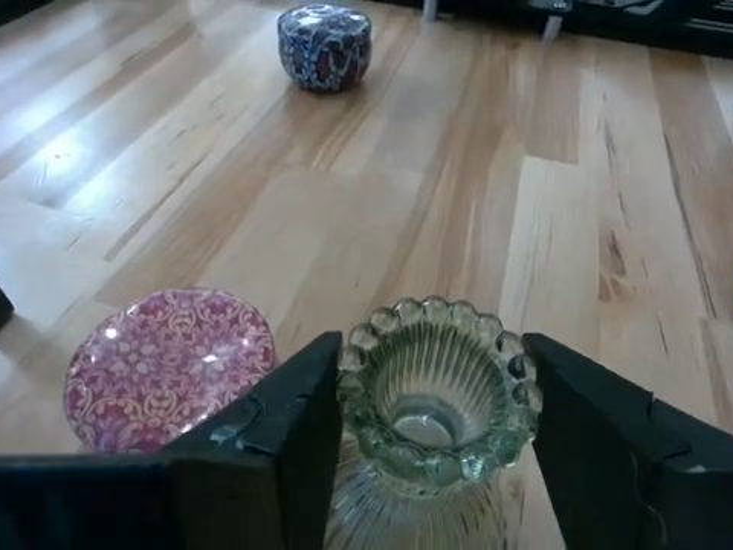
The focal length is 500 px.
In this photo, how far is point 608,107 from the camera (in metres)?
0.347

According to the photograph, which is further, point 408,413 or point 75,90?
point 75,90

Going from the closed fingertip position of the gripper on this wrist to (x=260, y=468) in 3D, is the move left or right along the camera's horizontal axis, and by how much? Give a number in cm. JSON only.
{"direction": "left", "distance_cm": 2.7}

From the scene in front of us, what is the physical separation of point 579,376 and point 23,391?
0.661 ft

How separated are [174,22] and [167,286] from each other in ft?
0.966

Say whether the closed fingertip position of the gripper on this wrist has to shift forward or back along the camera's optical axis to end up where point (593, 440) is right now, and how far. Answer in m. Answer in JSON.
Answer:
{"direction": "back", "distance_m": 0.037}

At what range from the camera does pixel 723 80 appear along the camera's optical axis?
15.05 inches

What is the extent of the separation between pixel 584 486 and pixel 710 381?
16.7 cm

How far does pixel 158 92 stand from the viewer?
1.120 feet

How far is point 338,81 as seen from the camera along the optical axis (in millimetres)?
337

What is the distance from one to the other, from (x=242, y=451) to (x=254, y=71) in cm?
35.6

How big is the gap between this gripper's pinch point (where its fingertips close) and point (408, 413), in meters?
0.012

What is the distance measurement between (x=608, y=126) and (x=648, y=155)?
0.121 ft

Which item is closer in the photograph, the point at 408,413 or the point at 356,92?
the point at 408,413

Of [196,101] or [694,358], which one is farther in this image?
[196,101]

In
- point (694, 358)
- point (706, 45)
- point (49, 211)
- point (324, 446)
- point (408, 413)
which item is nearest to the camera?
point (324, 446)

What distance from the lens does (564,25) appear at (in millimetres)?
428

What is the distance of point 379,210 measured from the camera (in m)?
0.267

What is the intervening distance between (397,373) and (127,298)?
163mm

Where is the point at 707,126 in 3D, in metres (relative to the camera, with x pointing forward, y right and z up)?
(0.335, 0.240, 0.105)

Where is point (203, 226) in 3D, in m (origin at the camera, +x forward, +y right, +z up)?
(0.254, -0.082, 0.024)

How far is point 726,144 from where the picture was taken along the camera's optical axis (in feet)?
1.051

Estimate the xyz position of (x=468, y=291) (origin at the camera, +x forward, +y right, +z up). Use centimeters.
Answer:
(23.0, 4.8, -0.8)

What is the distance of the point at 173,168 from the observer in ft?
0.936

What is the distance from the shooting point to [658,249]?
0.251 meters

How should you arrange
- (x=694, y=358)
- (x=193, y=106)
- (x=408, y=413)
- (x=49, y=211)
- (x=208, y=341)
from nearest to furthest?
(x=408, y=413), (x=208, y=341), (x=694, y=358), (x=49, y=211), (x=193, y=106)

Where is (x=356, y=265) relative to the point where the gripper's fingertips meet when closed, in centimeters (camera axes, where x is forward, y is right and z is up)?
(13.1, -2.0, 2.5)
